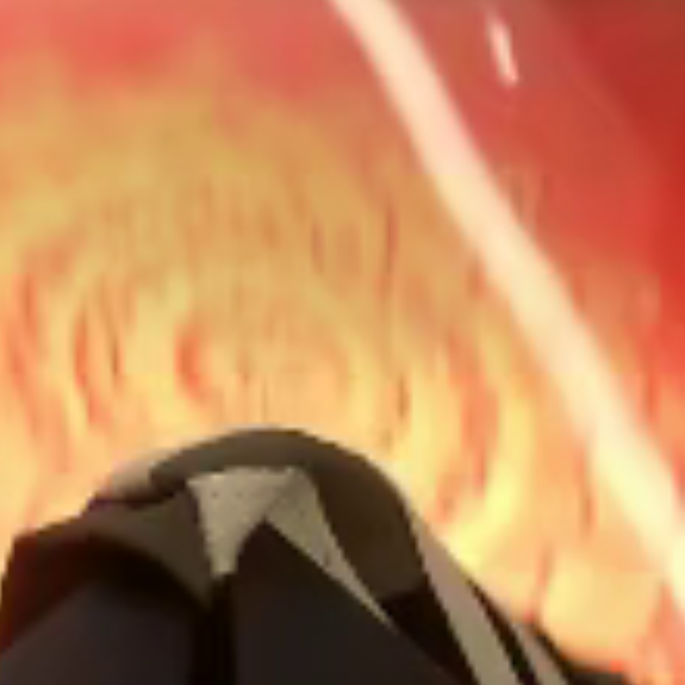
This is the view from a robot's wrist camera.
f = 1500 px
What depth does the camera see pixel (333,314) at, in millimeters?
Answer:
716 mm.
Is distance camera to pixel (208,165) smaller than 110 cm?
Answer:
Yep.
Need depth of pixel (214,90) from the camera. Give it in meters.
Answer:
0.78 m.
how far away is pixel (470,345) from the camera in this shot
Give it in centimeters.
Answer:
73 cm.
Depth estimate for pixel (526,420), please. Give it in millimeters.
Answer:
717 mm.
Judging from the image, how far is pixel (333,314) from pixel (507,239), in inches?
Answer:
5 in.
